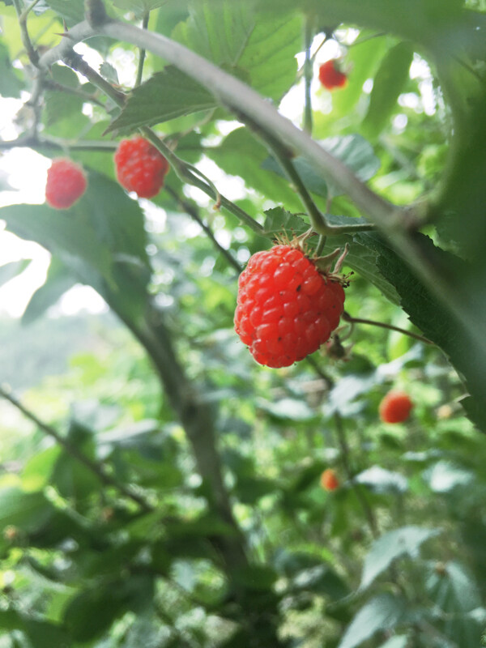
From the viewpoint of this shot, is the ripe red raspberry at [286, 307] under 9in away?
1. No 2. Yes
2
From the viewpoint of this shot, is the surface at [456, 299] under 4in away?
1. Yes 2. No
1
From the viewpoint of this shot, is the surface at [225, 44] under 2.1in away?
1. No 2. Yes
1
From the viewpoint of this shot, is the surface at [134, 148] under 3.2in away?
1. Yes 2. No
2
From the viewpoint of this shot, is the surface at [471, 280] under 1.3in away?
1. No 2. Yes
1
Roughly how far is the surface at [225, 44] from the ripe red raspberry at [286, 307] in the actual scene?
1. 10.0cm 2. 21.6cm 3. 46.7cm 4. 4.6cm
4
